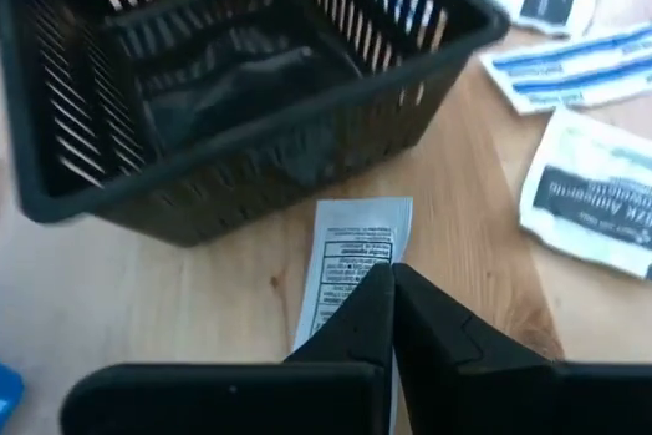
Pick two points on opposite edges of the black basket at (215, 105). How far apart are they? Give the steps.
Real size ≈ 10.3 cm
Edge pixels: (9, 115), (432, 115)
Size in pixels = 432 - 9 = 423 px
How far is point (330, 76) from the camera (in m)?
0.16
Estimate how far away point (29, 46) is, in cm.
10.5
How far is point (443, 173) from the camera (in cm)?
13.8
